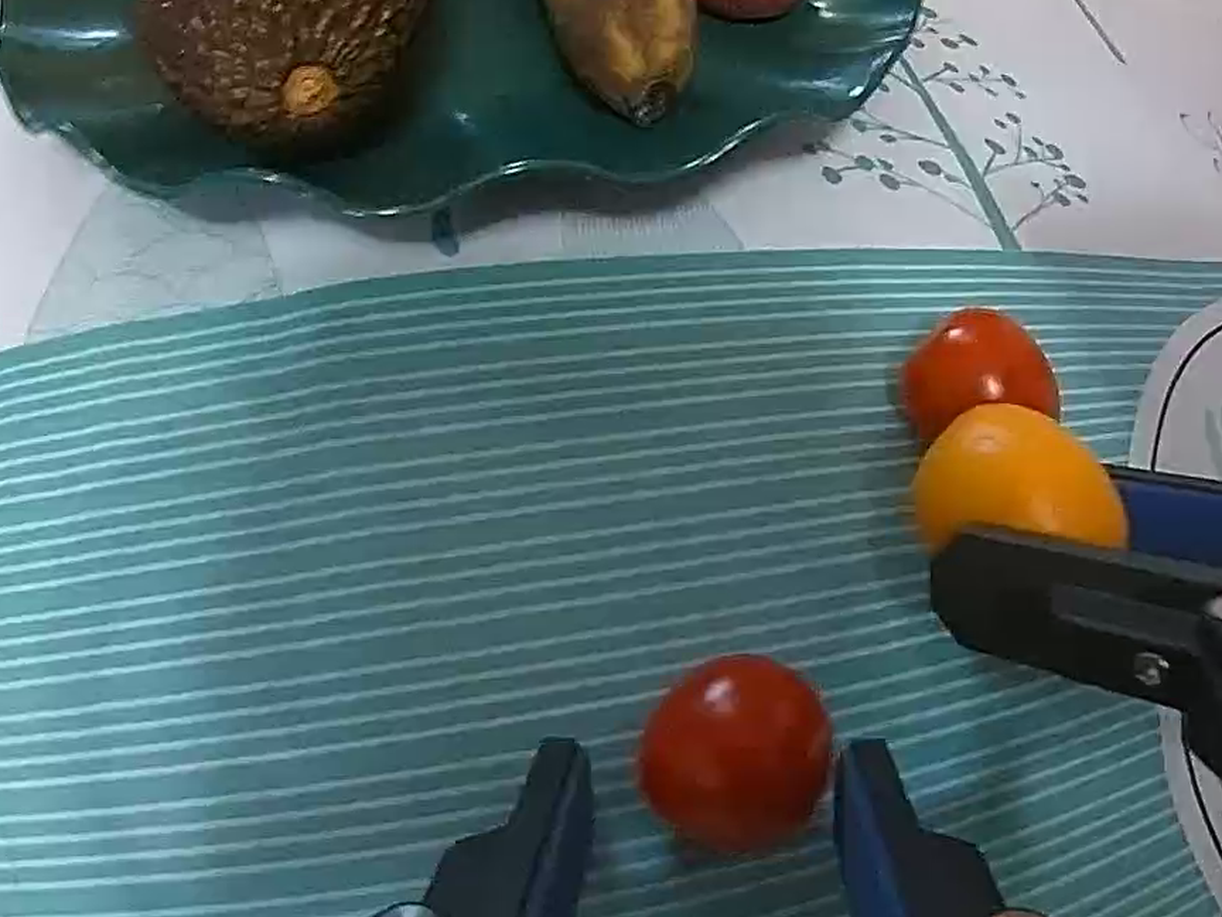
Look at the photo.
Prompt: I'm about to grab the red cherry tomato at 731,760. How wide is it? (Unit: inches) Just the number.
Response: 1.0

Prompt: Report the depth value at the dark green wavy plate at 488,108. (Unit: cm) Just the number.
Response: 16.1

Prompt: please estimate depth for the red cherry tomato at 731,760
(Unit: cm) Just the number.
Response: 11.0

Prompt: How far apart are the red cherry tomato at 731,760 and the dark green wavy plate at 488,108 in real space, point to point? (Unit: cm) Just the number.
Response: 13.8

